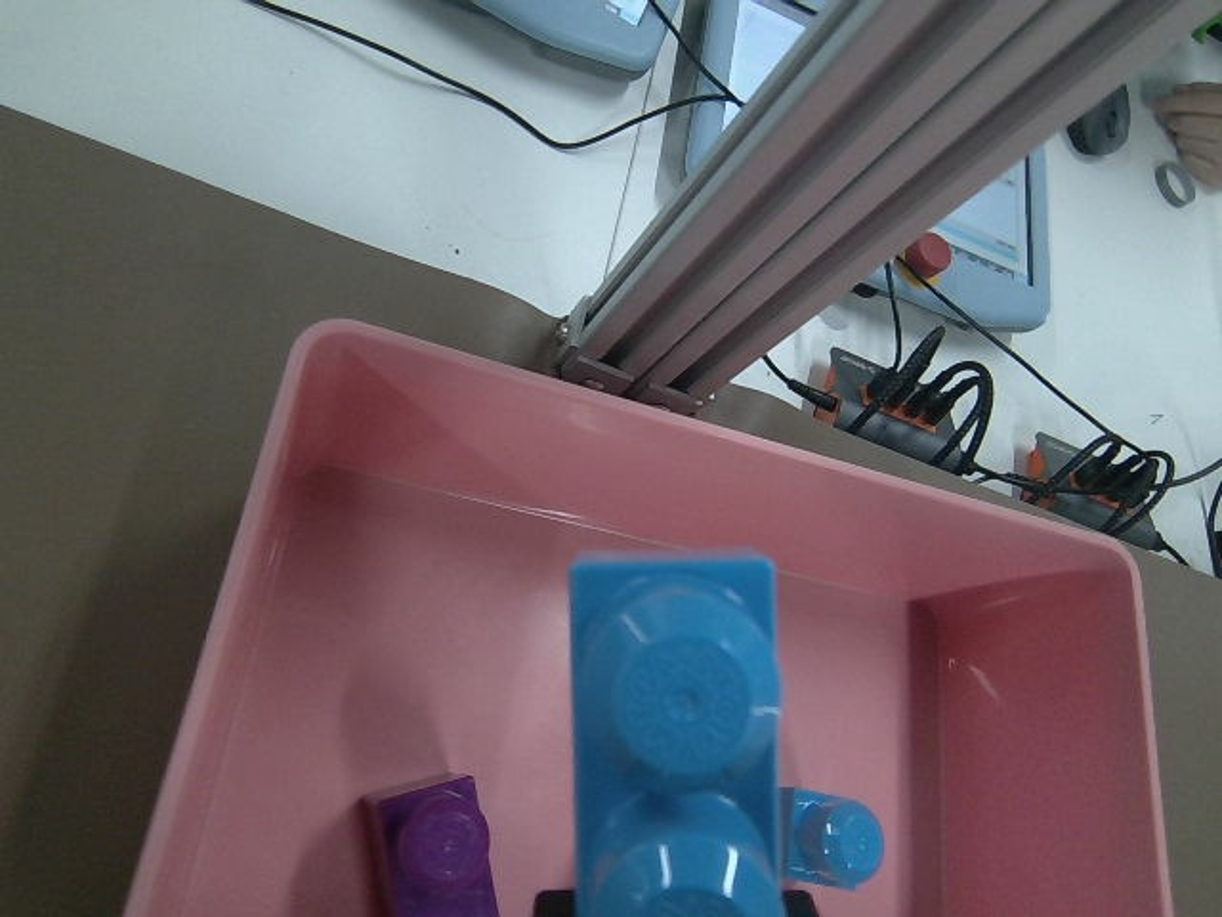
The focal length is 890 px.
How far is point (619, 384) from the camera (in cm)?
38.2
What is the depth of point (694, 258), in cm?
30.0
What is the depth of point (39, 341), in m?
0.316
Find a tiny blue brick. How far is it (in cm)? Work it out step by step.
Pixel: (676, 679)
Opposite edges: (574, 737), (776, 735)
Size in the image = √((776 − 574)² + (737 − 735)²) = 202 px
Real size ≈ 3.2 cm
Distance from the camera = focal length × real size ÷ size in the image = 890 × 3.2 ÷ 202 = 14.1 cm
